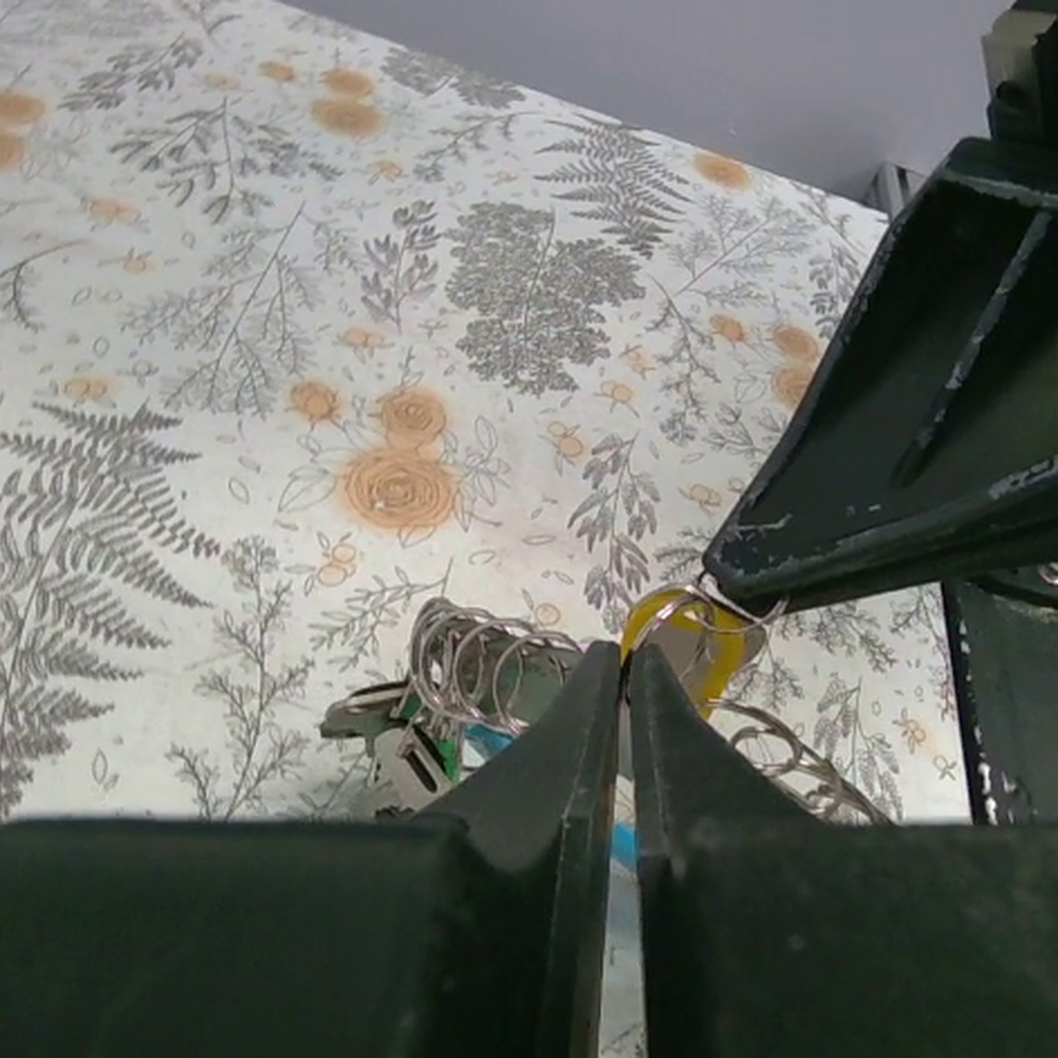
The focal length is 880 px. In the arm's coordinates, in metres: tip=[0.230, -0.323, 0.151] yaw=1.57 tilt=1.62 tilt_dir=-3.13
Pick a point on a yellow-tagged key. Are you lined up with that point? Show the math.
Yellow-tagged key: at (695, 639)
Where the gripper would land if lowered vertically: (497, 928)
Offset right in the image ≈ 0.015 m
Offset up in the image ≈ 0.010 m
Image right, in the arm's axes = (cos(yaw), sin(yaw)) = (cos(1.57), sin(1.57)) = (0.001, 1.000)
Image up, in the arm's axes = (-sin(yaw), cos(yaw)) = (-1.000, 0.001)
Move = offset right × image right + offset up × image up = 0.015 × (0.001, 1.000) + 0.010 × (-1.000, 0.001) = (-0.010, 0.015) m
Target = tip + move = (0.230, -0.323) + (-0.010, 0.015) = (0.220, -0.308) m
Length of the move = √((-0.010)² + 0.015²) = 0.018 m
Lined up (within 0.02 m)? 0.018 < 0.02, so yes
